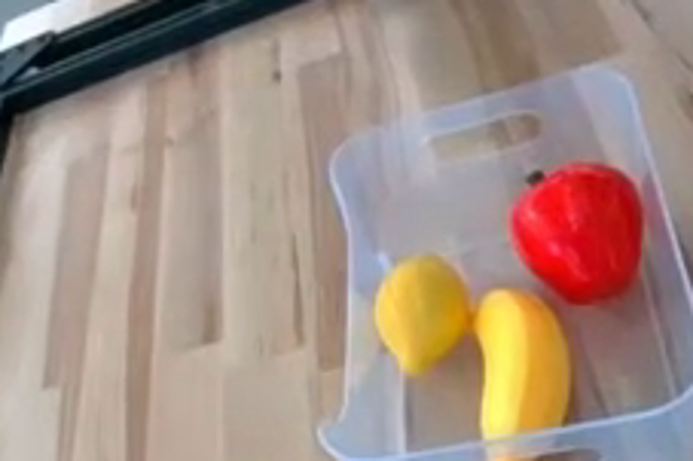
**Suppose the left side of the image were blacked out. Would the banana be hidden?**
no

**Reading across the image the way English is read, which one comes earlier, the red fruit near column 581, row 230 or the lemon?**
the lemon

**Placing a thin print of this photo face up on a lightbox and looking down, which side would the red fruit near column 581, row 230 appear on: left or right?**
right

